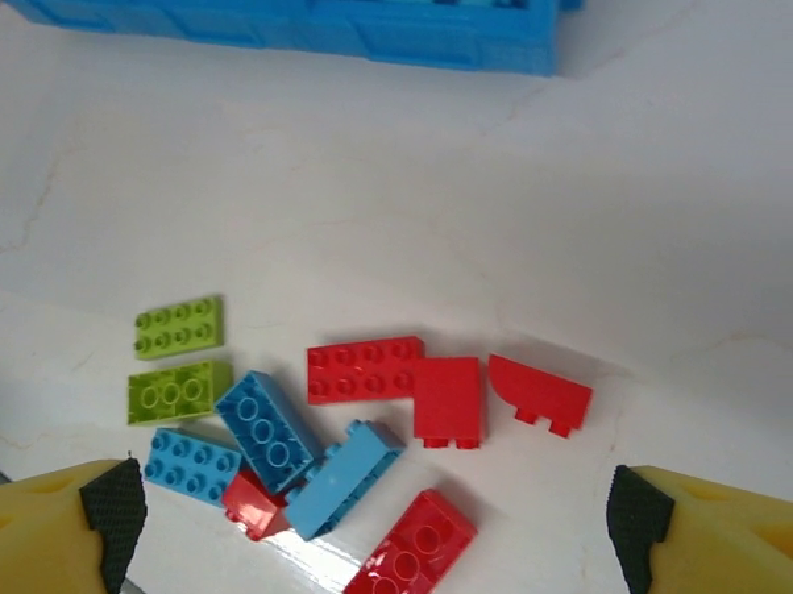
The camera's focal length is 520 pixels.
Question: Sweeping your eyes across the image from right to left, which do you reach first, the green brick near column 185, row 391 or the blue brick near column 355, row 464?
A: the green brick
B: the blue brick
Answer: B

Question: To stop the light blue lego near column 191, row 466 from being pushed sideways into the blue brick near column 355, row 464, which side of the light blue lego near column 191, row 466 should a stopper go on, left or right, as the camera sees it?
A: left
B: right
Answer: B

